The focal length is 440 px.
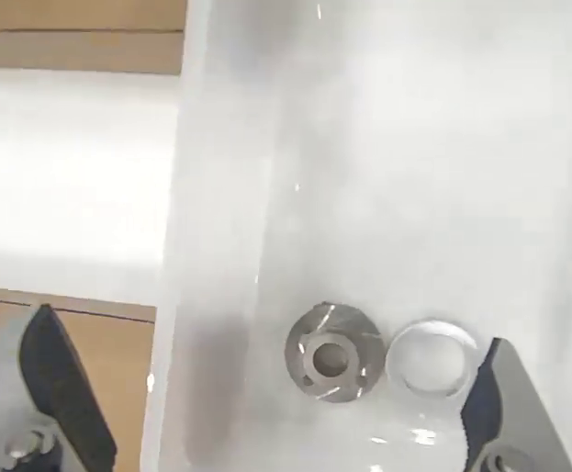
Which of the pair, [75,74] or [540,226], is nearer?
[540,226]

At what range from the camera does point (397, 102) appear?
0.821 feet

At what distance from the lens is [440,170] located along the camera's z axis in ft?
0.80

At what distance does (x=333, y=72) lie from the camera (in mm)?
258

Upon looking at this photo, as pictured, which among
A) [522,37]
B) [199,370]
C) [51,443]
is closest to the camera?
[51,443]

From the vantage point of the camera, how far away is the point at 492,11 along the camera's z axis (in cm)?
24.4

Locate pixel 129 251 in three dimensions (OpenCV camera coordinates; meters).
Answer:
(-0.099, 0.009, 0.277)

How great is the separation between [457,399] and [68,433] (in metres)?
0.21

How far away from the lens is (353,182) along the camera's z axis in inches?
9.91

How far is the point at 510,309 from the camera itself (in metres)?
0.23

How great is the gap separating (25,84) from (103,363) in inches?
7.53

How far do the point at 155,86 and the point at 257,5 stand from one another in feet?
0.25

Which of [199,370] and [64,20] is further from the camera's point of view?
[64,20]

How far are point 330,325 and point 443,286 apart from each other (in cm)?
6.3

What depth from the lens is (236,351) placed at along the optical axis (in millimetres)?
246

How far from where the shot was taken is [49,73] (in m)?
0.29

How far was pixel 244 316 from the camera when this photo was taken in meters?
0.25

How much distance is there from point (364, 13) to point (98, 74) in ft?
0.53

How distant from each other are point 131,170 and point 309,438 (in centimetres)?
19.8

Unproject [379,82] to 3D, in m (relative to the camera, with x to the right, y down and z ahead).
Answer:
(0.049, -0.080, 0.253)

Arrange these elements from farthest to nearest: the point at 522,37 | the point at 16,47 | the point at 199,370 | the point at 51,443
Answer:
the point at 16,47 → the point at 522,37 → the point at 199,370 → the point at 51,443

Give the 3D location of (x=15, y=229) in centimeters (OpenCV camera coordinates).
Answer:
(-18.7, -0.7, 29.3)

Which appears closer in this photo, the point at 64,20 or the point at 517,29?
the point at 517,29
